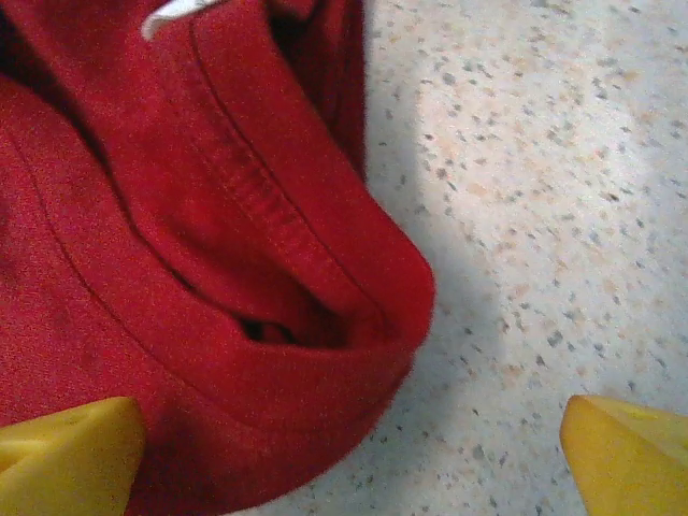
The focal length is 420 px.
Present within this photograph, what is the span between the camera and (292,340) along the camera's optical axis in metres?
0.107

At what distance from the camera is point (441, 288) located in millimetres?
125

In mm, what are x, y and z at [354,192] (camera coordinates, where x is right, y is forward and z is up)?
(2, 101, 17)

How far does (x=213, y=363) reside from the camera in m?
0.099

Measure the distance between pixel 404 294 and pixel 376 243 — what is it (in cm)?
1.4

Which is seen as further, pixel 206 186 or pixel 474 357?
pixel 474 357

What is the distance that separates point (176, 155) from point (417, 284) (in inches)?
2.60

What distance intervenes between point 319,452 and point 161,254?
0.204ft

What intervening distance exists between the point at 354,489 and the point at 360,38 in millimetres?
136

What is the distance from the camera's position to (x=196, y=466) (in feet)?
0.328

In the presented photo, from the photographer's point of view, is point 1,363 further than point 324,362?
Yes

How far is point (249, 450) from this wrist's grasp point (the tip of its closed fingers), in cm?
2.6

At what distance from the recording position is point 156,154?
0.340 ft

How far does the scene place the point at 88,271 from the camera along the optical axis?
10.7cm

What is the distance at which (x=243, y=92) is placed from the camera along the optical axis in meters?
0.092

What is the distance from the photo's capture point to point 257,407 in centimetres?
9.7

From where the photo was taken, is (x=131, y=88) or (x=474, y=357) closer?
(x=131, y=88)

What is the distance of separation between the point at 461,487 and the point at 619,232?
0.288 feet

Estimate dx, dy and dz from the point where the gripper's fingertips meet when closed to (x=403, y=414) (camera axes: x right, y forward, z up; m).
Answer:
(0.016, 0.031, -0.010)

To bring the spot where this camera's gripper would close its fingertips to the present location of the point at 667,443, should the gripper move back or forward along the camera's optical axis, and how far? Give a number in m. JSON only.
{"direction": "back", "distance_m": 0.025}

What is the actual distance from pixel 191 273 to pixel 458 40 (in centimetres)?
10.4

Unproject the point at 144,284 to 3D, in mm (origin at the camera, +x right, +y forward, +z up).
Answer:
(-50, 105, -6)

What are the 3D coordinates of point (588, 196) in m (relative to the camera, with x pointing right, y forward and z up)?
(0.071, 0.123, 0.019)

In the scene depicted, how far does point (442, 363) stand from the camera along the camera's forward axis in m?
0.124

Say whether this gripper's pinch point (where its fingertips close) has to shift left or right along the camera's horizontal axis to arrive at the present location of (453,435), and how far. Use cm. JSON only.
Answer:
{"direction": "right", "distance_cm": 3.0}
